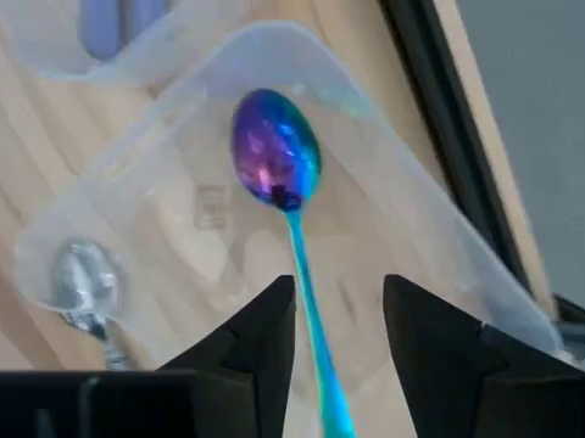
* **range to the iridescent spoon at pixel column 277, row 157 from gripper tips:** 0.094 m
